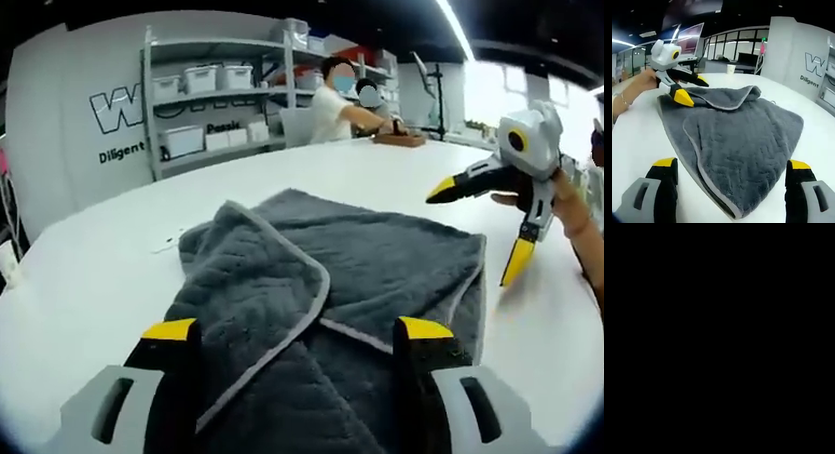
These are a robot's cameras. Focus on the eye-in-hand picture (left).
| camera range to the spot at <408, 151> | 95.6 centimeters |
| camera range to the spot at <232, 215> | 22.3 centimeters |
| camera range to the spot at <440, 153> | 90.1 centimeters |
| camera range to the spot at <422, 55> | 373.1 centimeters |
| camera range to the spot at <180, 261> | 26.3 centimeters |
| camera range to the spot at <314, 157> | 85.1 centimeters |
